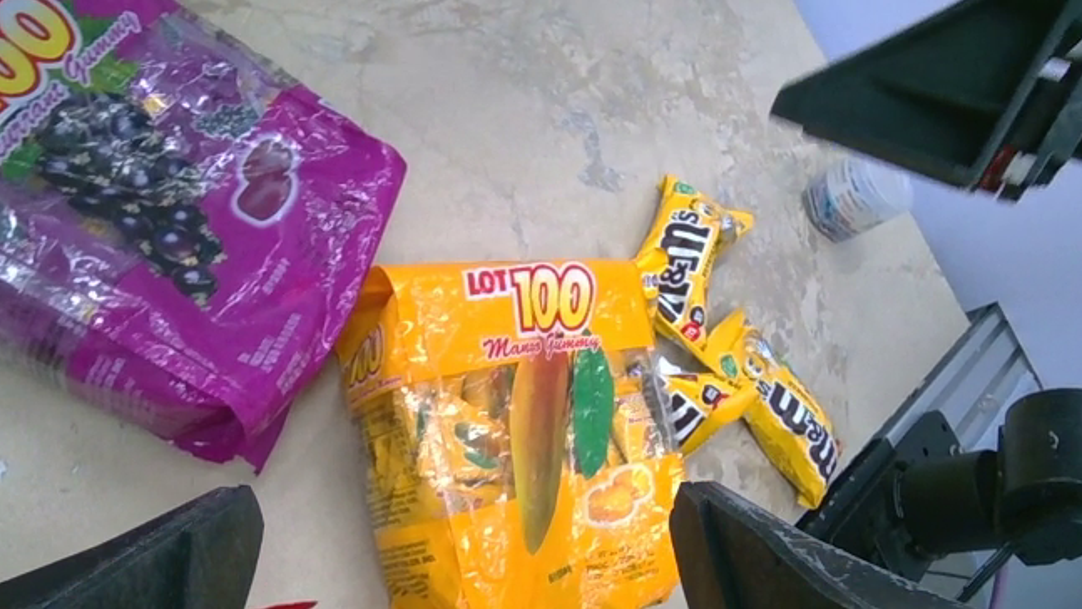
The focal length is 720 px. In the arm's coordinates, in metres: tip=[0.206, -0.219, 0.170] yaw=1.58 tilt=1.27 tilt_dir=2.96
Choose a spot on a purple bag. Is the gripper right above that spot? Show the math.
Purple bag: pixel (69, 169)
Where the gripper would land: (272, 576)
Offset right in the picture ≈ -0.094 m
Offset up in the picture ≈ 0.119 m
Picture right, in the arm's axes = (cos(yaw), sin(yaw)) = (cos(1.58), sin(1.58)) = (-0.009, 1.000)
Picture up, in the arm's axes = (-sin(yaw), cos(yaw)) = (-1.000, -0.009)
Move = offset right · picture right + offset up · picture up = -0.094 · (-0.009, 1.000) + 0.119 · (-1.000, -0.009) = (-0.118, -0.095) m
New position = tip + move = (0.206, -0.219) + (-0.118, -0.095) = (0.088, -0.314) m
Distance to move = √((-0.118)² + (-0.095)²) = 0.151 m
Lined up (within 0.02 m)? 0.151 ≥ 0.02, so no
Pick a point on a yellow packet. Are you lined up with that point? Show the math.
Yellow packet: pixel (492, 350)
Where the gripper would land: (272, 576)
Offset right in the picture ≈ 0.057 m
Offset up in the picture ≈ 0.080 m
Picture right, in the arm's axes = (cos(yaw), sin(yaw)) = (cos(1.58), sin(1.58)) = (-0.009, 1.000)
Picture up, in the arm's axes = (-sin(yaw), cos(yaw)) = (-1.000, -0.009)
Move = offset right · picture right + offset up · picture up = 0.057 · (-0.009, 1.000) + 0.080 · (-1.000, -0.009) = (-0.081, 0.056) m
New position = tip + move = (0.206, -0.219) + (-0.081, 0.056) = (0.125, -0.163) m
Distance to move = √((-0.081)² + 0.056²) = 0.098 m
Lined up (within 0.02 m)? 0.098 ≥ 0.02, so no
